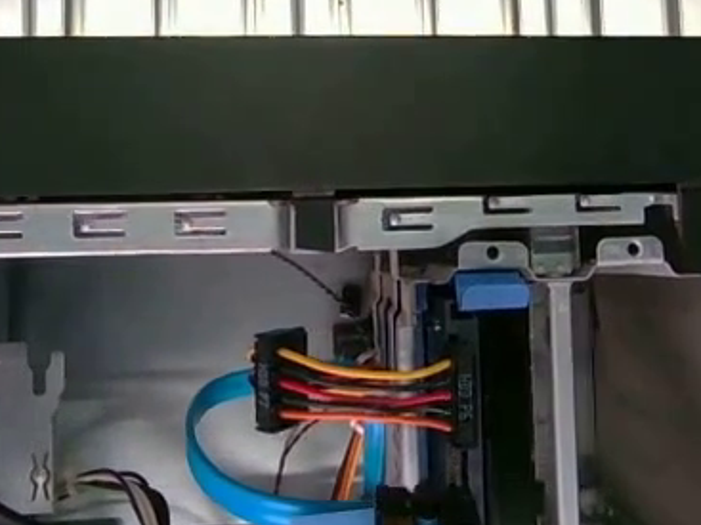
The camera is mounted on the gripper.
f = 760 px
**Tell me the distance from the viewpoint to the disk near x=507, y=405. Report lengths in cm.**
Its depth is about 19.0 centimetres.

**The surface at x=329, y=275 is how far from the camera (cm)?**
Roughly 34.0 centimetres.

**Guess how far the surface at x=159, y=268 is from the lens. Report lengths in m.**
The surface at x=159, y=268 sits about 0.337 metres away.

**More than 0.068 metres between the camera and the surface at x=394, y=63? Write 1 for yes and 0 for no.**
1

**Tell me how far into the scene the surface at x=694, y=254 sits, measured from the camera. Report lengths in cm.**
The camera is 17.8 centimetres from the surface at x=694, y=254.

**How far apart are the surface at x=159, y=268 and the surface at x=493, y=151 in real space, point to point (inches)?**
Roughly 8.1 inches.

